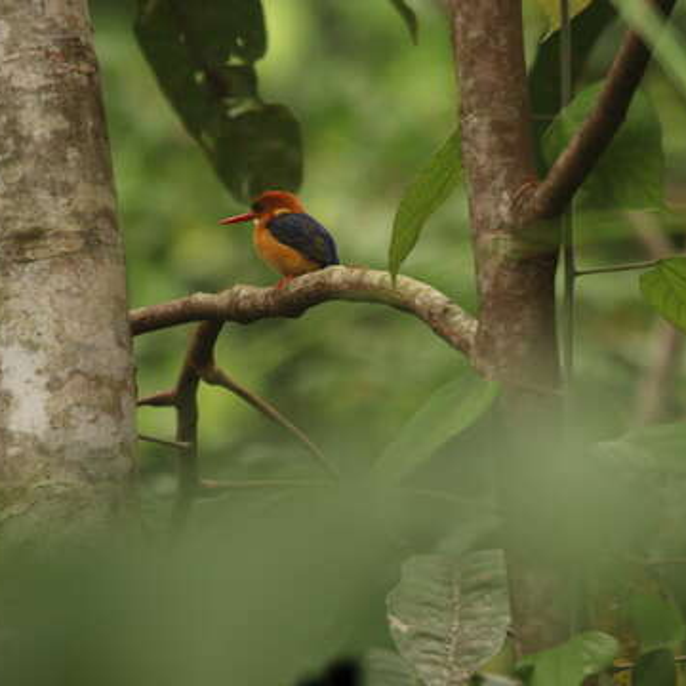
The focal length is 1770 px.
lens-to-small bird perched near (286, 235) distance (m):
1.32
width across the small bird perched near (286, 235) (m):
0.05
